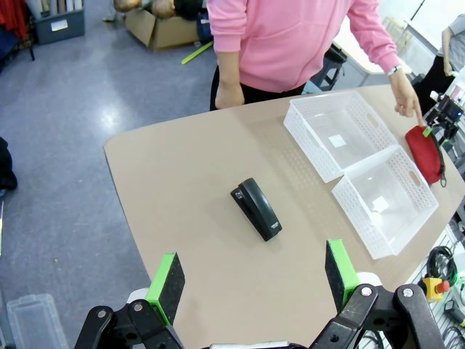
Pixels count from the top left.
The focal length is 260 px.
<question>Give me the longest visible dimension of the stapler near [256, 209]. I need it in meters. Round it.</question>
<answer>around 0.11 m</answer>
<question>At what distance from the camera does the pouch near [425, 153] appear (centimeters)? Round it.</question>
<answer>around 73 cm</answer>
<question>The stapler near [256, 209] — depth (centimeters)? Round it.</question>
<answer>around 47 cm</answer>
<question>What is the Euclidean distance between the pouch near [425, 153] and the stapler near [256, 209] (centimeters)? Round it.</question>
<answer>around 68 cm</answer>
